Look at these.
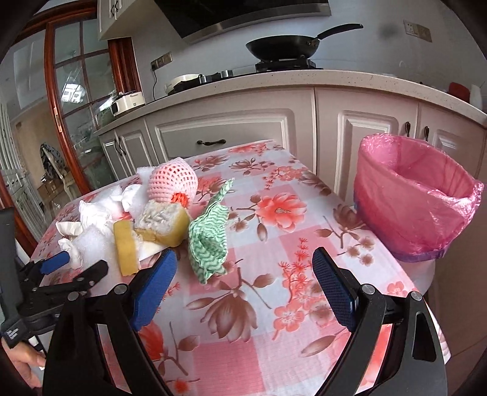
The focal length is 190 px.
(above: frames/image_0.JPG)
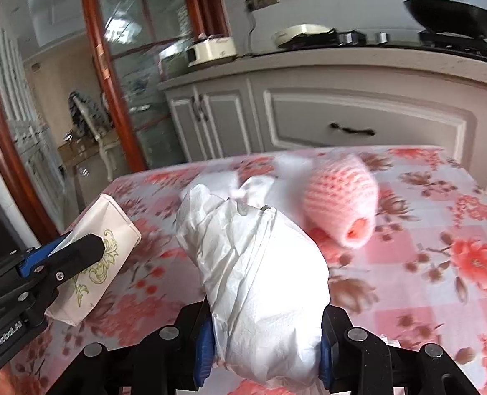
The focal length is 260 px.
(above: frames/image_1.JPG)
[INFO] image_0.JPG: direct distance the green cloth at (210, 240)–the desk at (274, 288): 80 mm.
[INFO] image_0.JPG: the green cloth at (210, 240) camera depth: 178 mm.
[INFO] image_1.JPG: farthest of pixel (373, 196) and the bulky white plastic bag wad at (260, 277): Pixel (373, 196).
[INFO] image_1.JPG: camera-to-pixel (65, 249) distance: 132 mm.
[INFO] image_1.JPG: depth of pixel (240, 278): 81 mm.
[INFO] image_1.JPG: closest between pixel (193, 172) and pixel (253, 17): Pixel (193, 172).
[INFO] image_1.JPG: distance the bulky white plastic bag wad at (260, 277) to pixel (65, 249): 129 mm.
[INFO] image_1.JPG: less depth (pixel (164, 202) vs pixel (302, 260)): Pixel (302, 260).
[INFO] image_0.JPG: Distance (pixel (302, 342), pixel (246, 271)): 97 mm.
